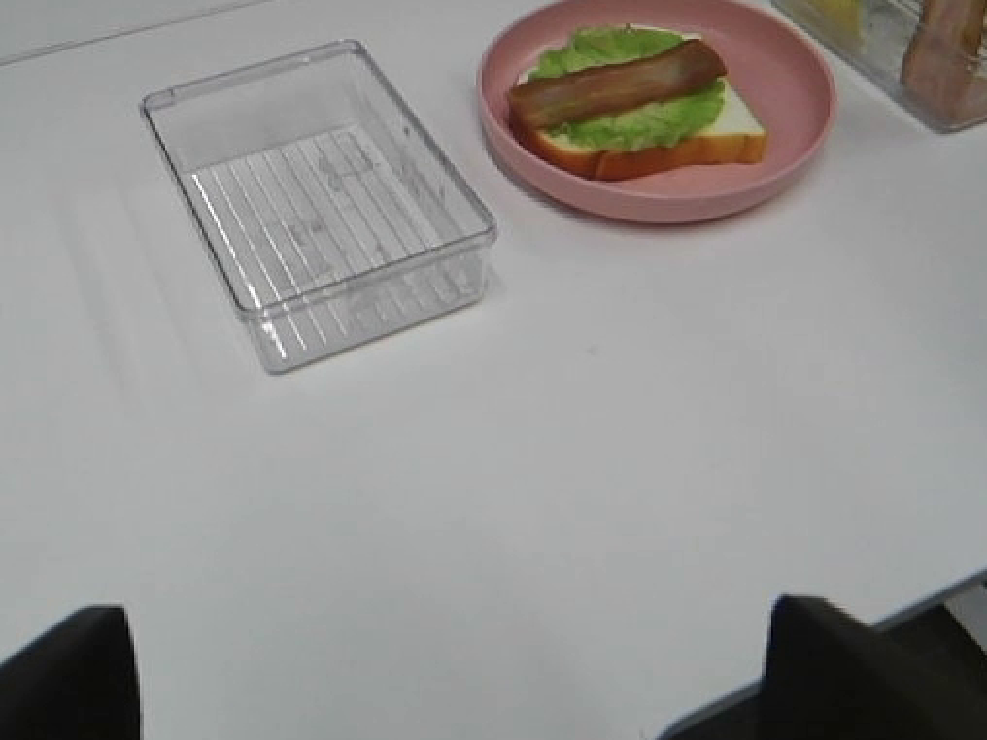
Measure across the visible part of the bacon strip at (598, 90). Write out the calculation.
True span ≈ 12.7 cm
Edge pixels: (513, 112), (720, 59)
Span in pixels = √((720 - 513)² + (112 - 59)²) = 214 px
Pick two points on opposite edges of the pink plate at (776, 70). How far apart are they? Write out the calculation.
True span ≈ 20.2 cm
Edge pixels: (480, 107), (834, 107)
Span in pixels = 834 - 480 = 354 px
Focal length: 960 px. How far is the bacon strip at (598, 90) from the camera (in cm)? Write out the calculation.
Depth = focal length · true span / span in pixels = 960 · 12.7 / 214 = 57.0 cm
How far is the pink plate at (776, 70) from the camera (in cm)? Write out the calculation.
Depth = focal length · true span / span in pixels = 960 · 20.2 / 354 = 54.8 cm
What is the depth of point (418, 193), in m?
0.546
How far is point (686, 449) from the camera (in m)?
0.443
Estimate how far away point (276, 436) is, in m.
0.453
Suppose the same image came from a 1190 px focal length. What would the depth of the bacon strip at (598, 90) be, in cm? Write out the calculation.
Depth = focal length · true span / span in pixels = 1190 · 12.7 / 214 = 70.6 cm
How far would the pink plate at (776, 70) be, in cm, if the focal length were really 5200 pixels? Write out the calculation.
Depth = focal length · true span / span in pixels = 5200 · 20.2 / 354 = 296.7 cm
